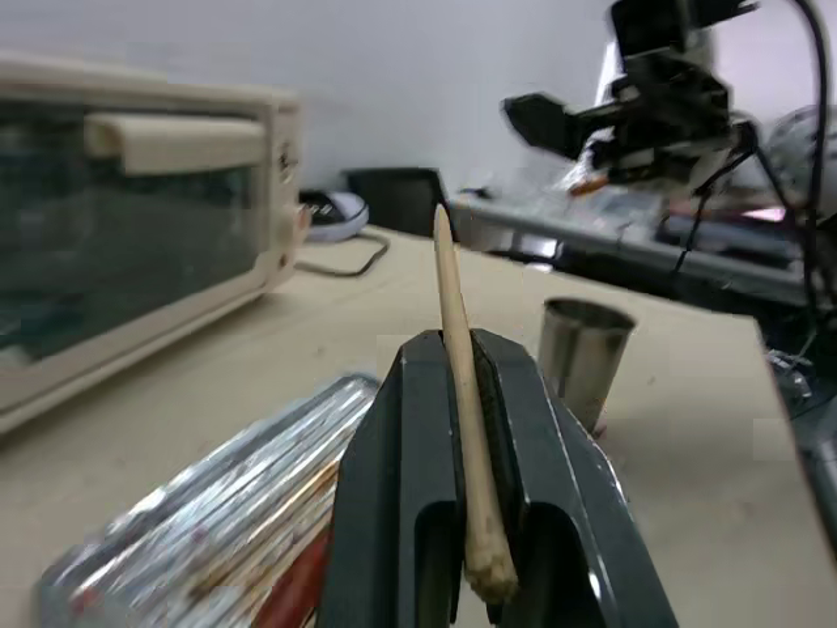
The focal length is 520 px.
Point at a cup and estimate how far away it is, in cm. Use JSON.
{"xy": [585, 334], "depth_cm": 31.6}
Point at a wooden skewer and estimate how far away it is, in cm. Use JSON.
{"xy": [489, 568], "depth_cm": 5.9}
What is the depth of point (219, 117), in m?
0.348
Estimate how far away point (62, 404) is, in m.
0.305
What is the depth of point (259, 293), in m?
0.478
